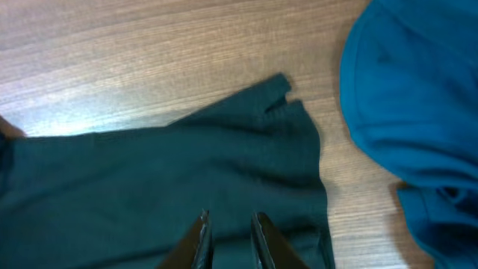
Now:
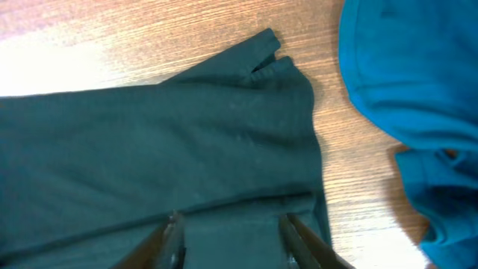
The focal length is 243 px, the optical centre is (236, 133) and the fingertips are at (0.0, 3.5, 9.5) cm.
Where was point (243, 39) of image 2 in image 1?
[251, 79]
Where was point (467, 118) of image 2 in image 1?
[466, 157]
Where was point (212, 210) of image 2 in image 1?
[221, 242]
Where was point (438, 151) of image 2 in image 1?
[438, 188]
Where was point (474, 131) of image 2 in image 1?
[473, 170]
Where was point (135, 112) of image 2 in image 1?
[149, 151]
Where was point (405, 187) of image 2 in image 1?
[408, 223]
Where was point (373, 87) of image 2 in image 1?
[373, 126]
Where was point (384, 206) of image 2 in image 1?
[387, 242]
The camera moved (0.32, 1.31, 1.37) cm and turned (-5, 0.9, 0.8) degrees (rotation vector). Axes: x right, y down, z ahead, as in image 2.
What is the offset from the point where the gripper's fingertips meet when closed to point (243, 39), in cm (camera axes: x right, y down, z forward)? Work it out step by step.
In image 1: (251, 79)
Lens distortion: small, but the parallax is too slight for a reliable depth
Depth by eye ≈ 24.5 cm
Right of the camera = (x − centre x) × depth / focal length = (243 − 236) × 24.5 / 243 = 0.7 cm
Down from the camera = (y − centre y) × depth / focal length = (39 − 133) × 24.5 / 243 = -9.5 cm
Offset = (right, down, depth) − fingertips = (0.7, -9.5, 24.5) − (0.0, 3.5, 9.5) = (0.7, -13.0, 15.0) cm
Between the fingers? no
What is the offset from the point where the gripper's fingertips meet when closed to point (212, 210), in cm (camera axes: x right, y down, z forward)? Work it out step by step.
In image 1: (221, 242)
Lens distortion: small
Without the rotation = (221, 242) rotated by (5, -0.9, -0.8) degrees = (219, 218)
Parallax in y = 218 − 210 = 8 px, too small to triangulate
Depth by eye ≈ 24.5 cm
Right of the camera = (x − centre x) × depth / focal length = (212 − 236) × 24.5 / 243 = -2.4 cm
Down from the camera = (y − centre y) × depth / focal length = (210 − 133) × 24.5 / 243 = 7.8 cm
Offset = (right, down, depth) − fingertips = (-2.4, 7.8, 24.5) − (0.0, 3.5, 9.5) = (-2.4, 4.3, 15.0) cm
Between the fingers? no
